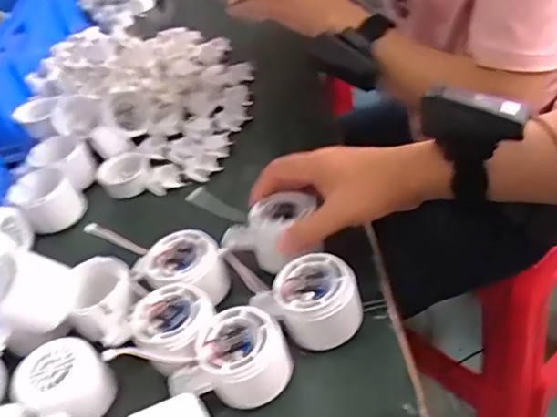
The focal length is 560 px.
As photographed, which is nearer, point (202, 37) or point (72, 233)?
point (72, 233)

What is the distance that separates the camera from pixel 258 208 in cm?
47.2

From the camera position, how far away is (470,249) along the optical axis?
684mm

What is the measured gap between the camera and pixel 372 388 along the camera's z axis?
1.268ft

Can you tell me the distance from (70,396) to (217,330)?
0.388ft

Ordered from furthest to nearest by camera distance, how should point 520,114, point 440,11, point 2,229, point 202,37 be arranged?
point 202,37 → point 440,11 → point 2,229 → point 520,114

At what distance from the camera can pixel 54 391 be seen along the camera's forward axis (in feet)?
1.329

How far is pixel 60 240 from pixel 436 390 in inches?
28.22

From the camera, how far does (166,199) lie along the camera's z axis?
1.970ft

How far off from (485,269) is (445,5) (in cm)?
33.6

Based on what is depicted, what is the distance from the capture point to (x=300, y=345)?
1.378 feet

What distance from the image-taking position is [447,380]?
1004 millimetres

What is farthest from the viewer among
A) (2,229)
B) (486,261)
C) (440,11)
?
(486,261)

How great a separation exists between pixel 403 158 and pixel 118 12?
29.54 inches

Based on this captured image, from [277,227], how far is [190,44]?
517 mm

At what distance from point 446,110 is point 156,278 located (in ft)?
0.843

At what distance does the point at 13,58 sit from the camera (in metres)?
0.718

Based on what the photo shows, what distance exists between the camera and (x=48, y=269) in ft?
1.515

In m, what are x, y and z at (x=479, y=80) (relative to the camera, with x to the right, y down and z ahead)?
(0.188, -0.119, 0.516)

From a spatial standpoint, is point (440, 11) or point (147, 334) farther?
point (440, 11)

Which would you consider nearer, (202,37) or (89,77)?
(89,77)

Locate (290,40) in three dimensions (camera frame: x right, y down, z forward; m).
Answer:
(0.015, -0.187, 0.639)

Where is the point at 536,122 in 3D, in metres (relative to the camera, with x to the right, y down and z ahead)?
(0.172, -0.057, 0.362)
